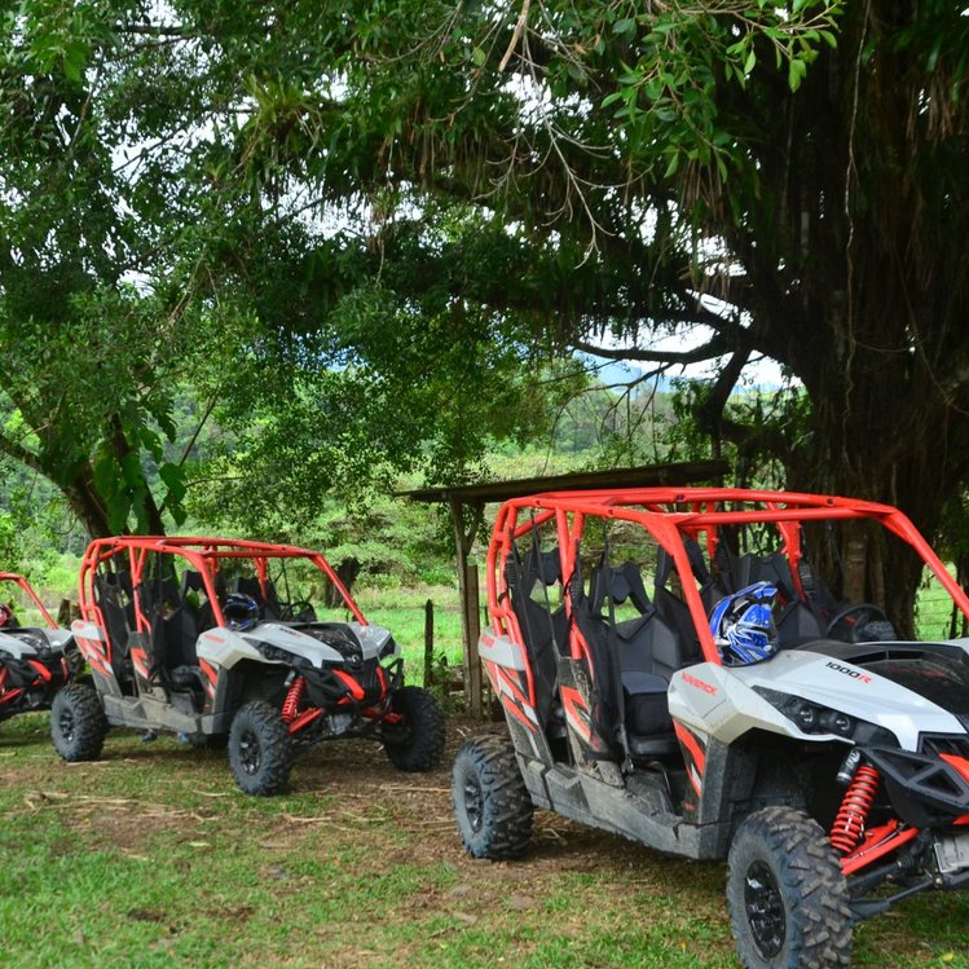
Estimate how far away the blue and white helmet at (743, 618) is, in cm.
543.0
